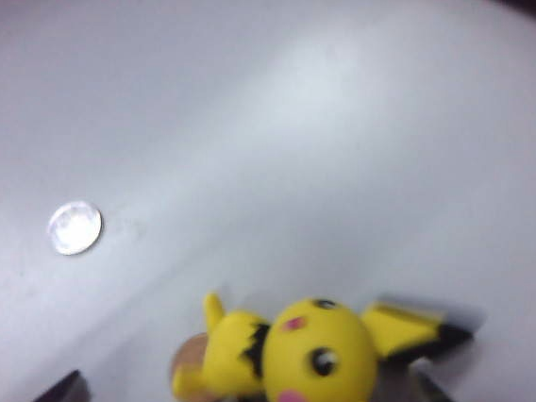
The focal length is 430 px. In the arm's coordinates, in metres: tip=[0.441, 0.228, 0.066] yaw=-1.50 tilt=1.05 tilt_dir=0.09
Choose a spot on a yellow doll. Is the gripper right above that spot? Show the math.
Yellow doll: at (306, 362)
Spot straight below the gripper: (253, 382)
Offset right in the image ~ 0.013 m
Offset up in the image ~ 0.003 m
Image right, in the arm's axes = (cos(yaw), sin(yaw)) = (cos(-1.50), sin(-1.50)) = (0.071, -0.997)
Image up, in the arm's axes = (-sin(yaw), cos(yaw)) = (0.997, 0.071)
Move = offset right * image right + offset up * image up = 0.013 * (0.071, -0.997) + 0.003 * (0.997, 0.071) = (0.004, -0.013) m
Goal = tip + move = (0.441, 0.228) + (0.004, -0.013) = (0.445, 0.215) m
Distance to move = sqrt(0.004**2 + (-0.013)**2) = 0.014 m
Lined up (within 0.02 m)? 0.014 < 0.02, so yes
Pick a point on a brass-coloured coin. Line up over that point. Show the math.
Brass-coloured coin: at (191, 352)
Spot straight below the gripper: (253, 382)
Offset right in the image ~ -0.021 m
Offset up in the image ~ 0.011 m
Image right, in the arm's axes = (cos(yaw), sin(yaw)) = (cos(-1.50), sin(-1.50)) = (0.071, -0.997)
Image up, in the arm's axes = (-sin(yaw), cos(yaw)) = (0.997, 0.071)
Move = offset right * image right + offset up * image up = -0.021 * (0.071, -0.997) + 0.011 * (0.997, 0.071) = (0.009, 0.022) m
Goal = tip + move = (0.441, 0.228) + (0.009, 0.022) = (0.450, 0.250) m
Distance to move = sqrt(0.009**2 + 0.022**2) = 0.024 m
Lined up before moving (within 0.02 m)? 0.024 >= 0.02, so no
